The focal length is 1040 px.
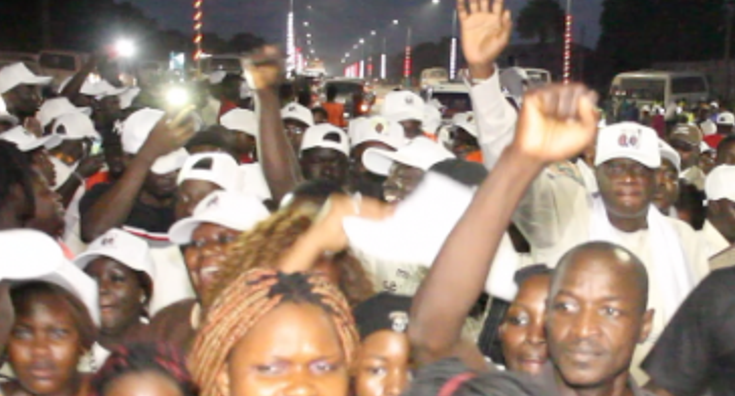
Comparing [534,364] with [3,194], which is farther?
[3,194]

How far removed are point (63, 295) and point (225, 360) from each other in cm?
133

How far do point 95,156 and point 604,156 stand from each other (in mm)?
4926

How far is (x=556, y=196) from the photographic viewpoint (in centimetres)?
455

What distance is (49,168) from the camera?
24.2ft

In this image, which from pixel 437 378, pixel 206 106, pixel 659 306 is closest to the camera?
pixel 437 378

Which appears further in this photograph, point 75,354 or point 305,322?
point 75,354

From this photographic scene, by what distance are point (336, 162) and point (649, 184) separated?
119 inches

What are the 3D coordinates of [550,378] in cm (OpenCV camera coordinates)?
(56, 56, 318)

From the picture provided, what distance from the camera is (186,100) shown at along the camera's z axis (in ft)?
21.0

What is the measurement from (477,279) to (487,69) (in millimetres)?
1258

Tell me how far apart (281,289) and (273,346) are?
151 millimetres

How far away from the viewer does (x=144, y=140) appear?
21.2ft

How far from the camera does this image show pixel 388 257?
375cm

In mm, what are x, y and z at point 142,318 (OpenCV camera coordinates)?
(-978, 526, 4650)

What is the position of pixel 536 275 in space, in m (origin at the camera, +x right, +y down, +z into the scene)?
(0.61, 0.28, 3.75)

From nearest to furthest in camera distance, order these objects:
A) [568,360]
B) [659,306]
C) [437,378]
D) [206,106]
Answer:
[437,378]
[568,360]
[659,306]
[206,106]

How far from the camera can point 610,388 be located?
3.09 metres

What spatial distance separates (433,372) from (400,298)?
1343 millimetres

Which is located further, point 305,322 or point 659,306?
point 659,306

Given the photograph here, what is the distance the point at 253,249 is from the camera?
3382 millimetres

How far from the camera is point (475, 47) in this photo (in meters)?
3.78

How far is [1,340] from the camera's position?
265 centimetres
